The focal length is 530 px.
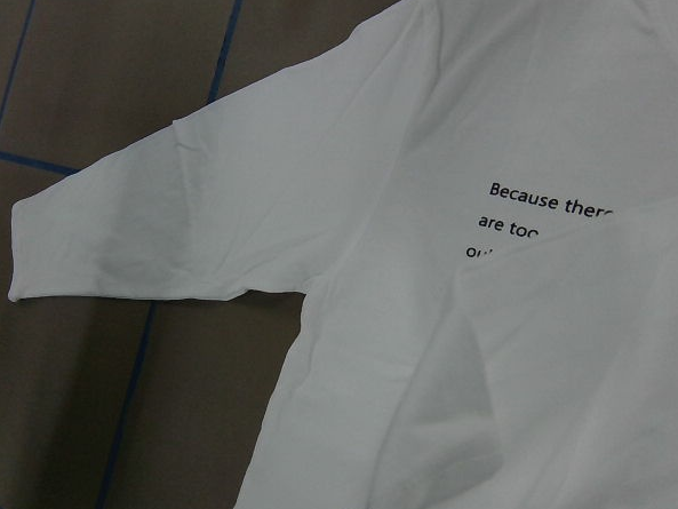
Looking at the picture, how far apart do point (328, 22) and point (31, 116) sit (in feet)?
1.481

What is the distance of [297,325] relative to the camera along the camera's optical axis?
430 millimetres

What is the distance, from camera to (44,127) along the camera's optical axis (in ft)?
2.179

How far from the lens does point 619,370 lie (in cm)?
27.8

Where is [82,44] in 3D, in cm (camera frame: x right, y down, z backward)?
(-31.6, -26.0, -64.9)

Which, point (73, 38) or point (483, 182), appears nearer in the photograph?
point (483, 182)

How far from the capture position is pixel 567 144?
13.67 inches

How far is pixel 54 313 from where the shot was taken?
59.5 cm

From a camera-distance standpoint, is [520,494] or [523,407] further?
[523,407]

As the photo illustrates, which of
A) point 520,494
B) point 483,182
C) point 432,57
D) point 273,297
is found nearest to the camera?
point 520,494

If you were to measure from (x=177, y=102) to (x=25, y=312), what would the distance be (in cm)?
31.8

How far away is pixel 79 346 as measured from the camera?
565 mm

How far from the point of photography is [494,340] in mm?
297

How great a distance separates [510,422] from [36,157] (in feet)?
2.127

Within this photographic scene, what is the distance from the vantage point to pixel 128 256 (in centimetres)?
54.5

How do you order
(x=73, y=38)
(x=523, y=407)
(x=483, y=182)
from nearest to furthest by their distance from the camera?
(x=523, y=407)
(x=483, y=182)
(x=73, y=38)

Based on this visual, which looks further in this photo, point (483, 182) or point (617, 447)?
point (483, 182)

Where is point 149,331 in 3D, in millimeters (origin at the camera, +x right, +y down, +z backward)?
(-187, 75, -516)

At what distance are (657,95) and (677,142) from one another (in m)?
0.033

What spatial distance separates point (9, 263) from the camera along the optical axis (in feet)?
2.154

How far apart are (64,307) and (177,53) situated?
12.05 inches

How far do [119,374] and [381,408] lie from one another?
292mm

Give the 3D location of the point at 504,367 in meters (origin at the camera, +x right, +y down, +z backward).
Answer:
(0.090, 0.061, -0.287)
